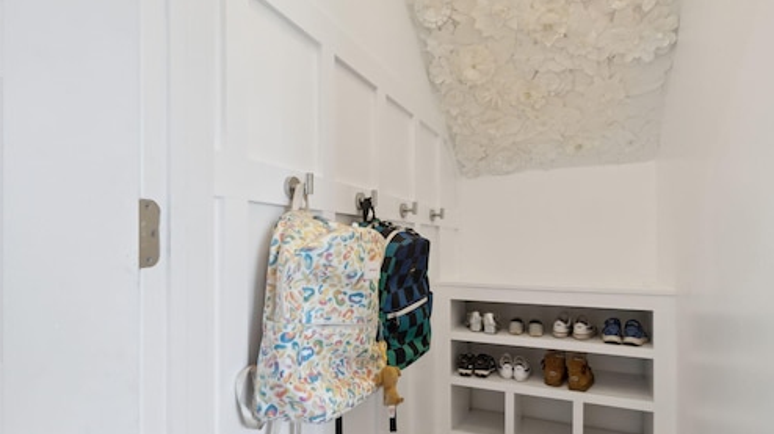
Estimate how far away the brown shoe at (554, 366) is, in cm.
181.1
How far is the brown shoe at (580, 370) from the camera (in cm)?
175.7
